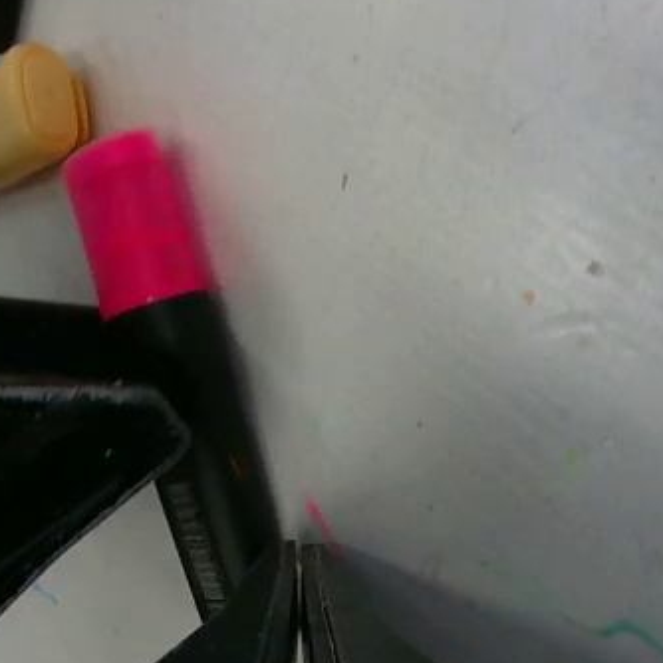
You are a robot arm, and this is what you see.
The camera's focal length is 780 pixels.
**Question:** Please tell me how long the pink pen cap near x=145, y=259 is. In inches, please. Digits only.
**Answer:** 1.3

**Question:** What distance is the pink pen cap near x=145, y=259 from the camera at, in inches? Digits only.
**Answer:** 5.6

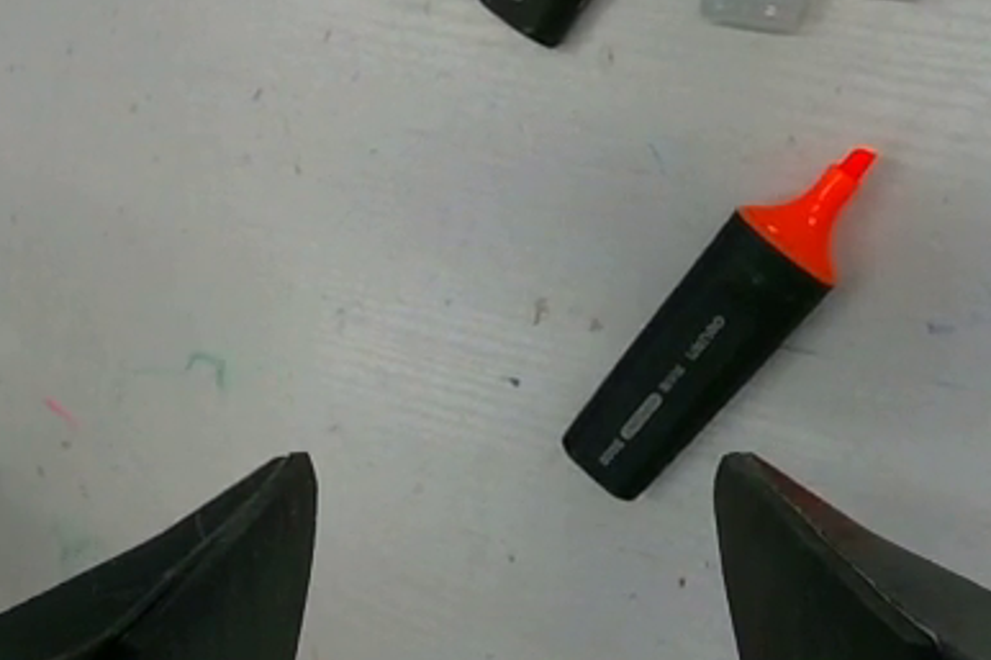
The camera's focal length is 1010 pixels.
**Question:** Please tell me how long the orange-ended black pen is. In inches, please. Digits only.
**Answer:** 3.9

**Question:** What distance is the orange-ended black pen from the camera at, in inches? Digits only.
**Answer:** 8.7

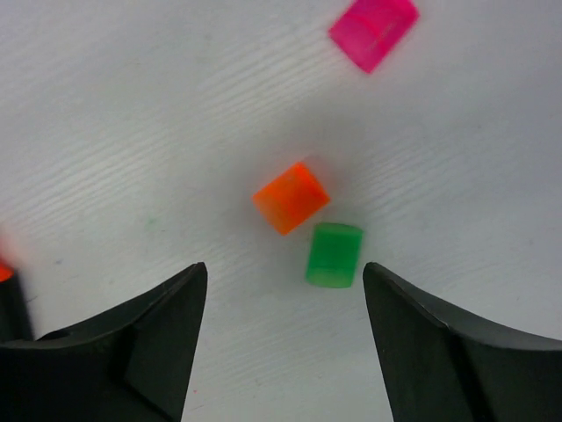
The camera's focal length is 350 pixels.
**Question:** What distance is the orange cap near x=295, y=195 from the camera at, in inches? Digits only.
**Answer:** 6.6

